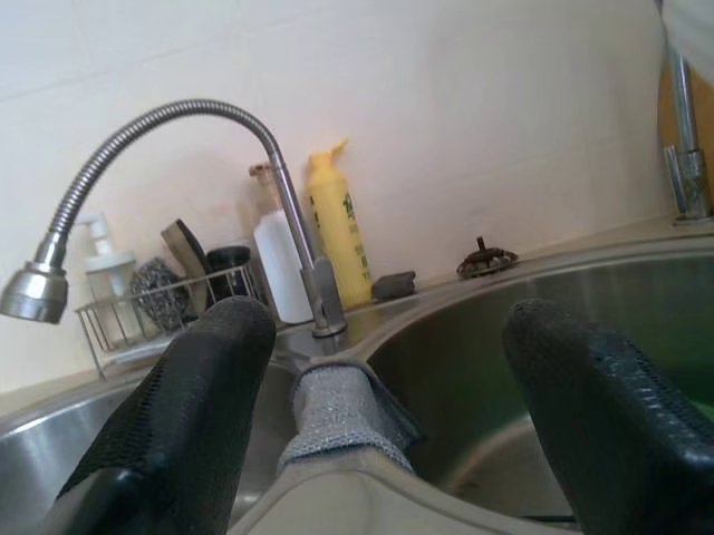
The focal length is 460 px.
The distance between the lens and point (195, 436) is 0.063 meters.
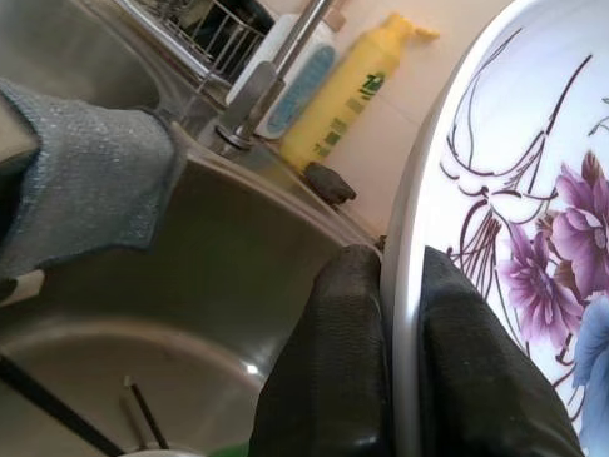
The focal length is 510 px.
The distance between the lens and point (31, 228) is 0.282 meters.
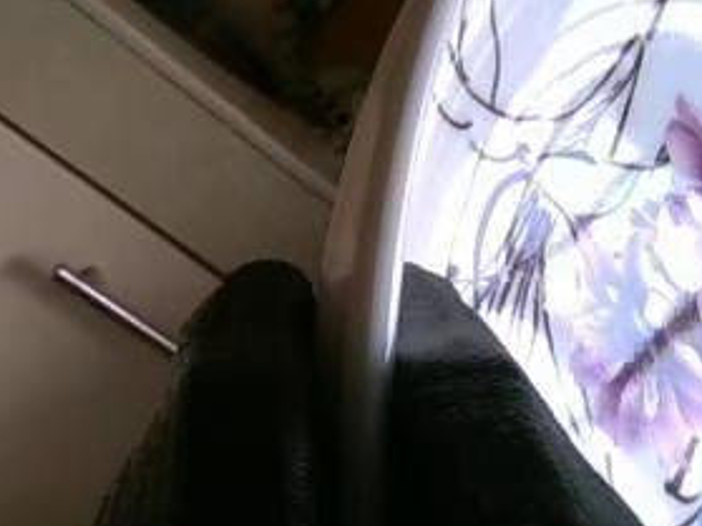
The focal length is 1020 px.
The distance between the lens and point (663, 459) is 0.135 meters.
